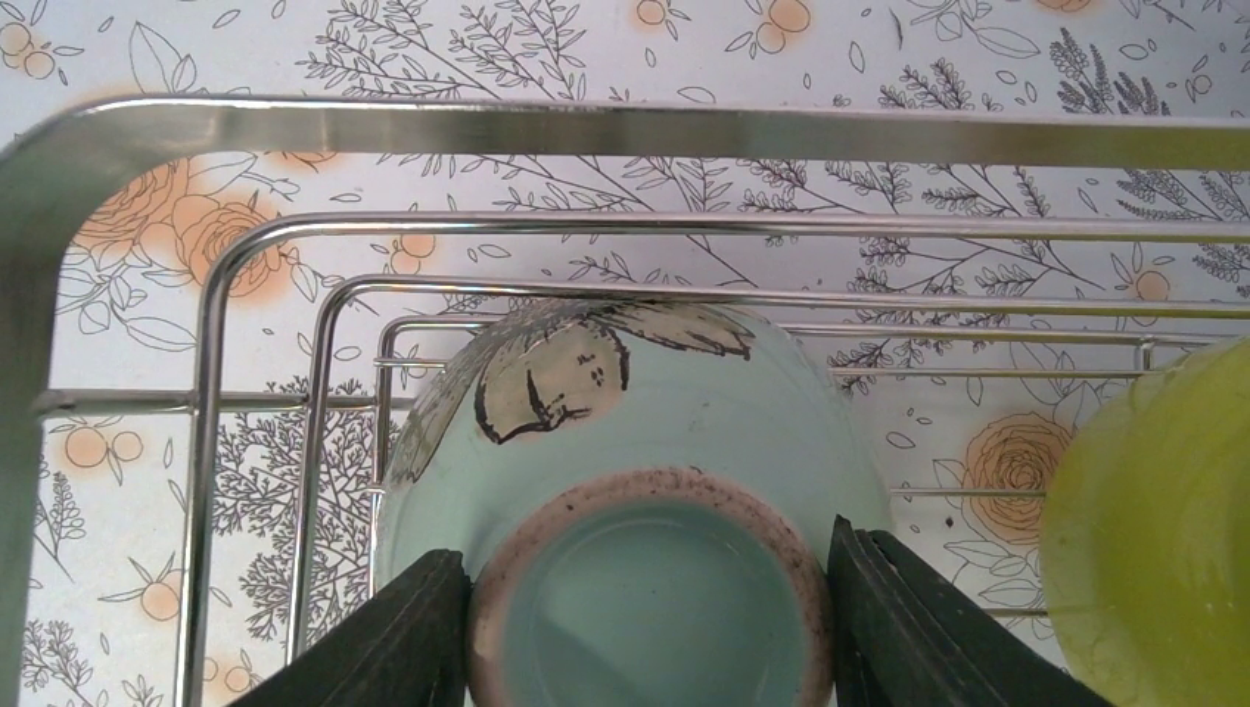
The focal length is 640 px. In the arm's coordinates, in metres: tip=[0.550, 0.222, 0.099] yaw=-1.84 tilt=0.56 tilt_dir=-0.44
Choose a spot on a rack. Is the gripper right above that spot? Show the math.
Rack: pixel (98, 146)
Spot straight below the gripper: (640, 584)
Gap right in the picture ≈ -0.062 m
Gap up in the picture ≈ 0.056 m
Picture right, in the arm's axes = (cos(yaw), sin(yaw)) = (cos(-1.84), sin(-1.84)) = (-0.266, -0.964)
Picture up, in the arm's axes = (-sin(yaw), cos(yaw)) = (0.964, -0.266)
Move = gap right × picture right + gap up × picture up = -0.062 × (-0.266, -0.964) + 0.056 × (0.964, -0.266) = (0.070, 0.045) m
Goal = tip + move = (0.550, 0.222) + (0.070, 0.045) = (0.620, 0.267) m
Distance to move = √(0.070² + 0.045²) = 0.083 m
Lined up (within 0.02 m)? 0.083 ≥ 0.02, so no
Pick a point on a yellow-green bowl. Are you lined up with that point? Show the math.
Yellow-green bowl: pixel (1147, 501)
Spot straight below the gripper: (640, 584)
Gap right in the picture ≈ 0.095 m
Gap up in the picture ≈ 0.010 m
Picture right, in the arm's axes = (cos(yaw), sin(yaw)) = (cos(-1.84), sin(-1.84)) = (-0.266, -0.964)
Picture up, in the arm's axes = (-sin(yaw), cos(yaw)) = (0.964, -0.266)
Move = gap right × picture right + gap up × picture up = 0.095 × (-0.266, -0.964) + 0.010 × (0.964, -0.266) = (-0.016, -0.094) m
Goal = tip + move = (0.550, 0.222) + (-0.016, -0.094) = (0.534, 0.128) m
Distance to move = √((-0.016)² + (-0.094)²) = 0.095 m
Lined up (within 0.02 m)? 0.095 ≥ 0.02, so no
